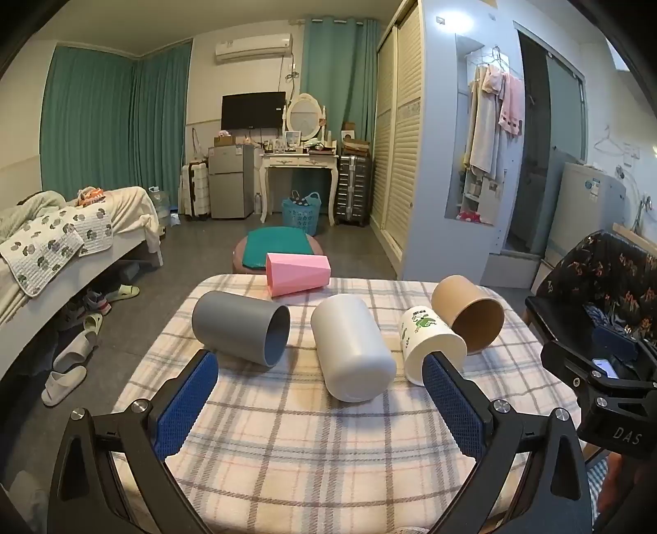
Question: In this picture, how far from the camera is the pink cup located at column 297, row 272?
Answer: Roughly 0.385 m from the viewpoint.

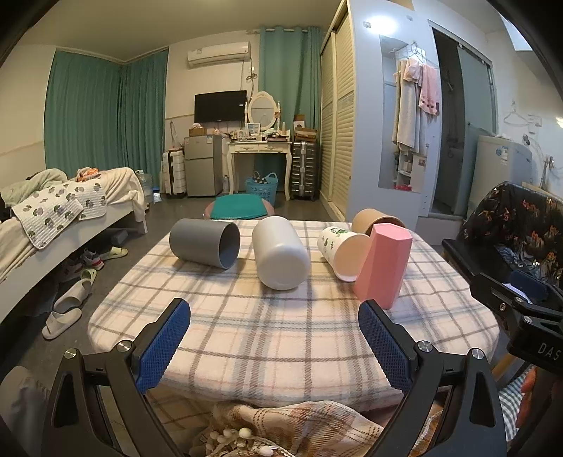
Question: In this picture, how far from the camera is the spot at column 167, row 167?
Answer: Roughly 2.530 m from the viewpoint.

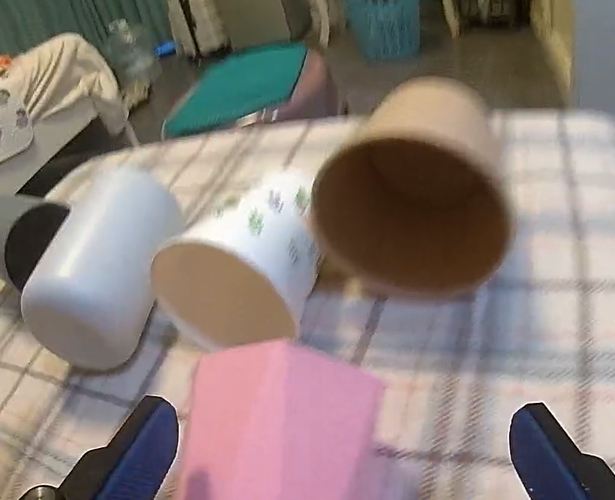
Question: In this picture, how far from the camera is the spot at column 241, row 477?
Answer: Roughly 0.105 m from the viewpoint.

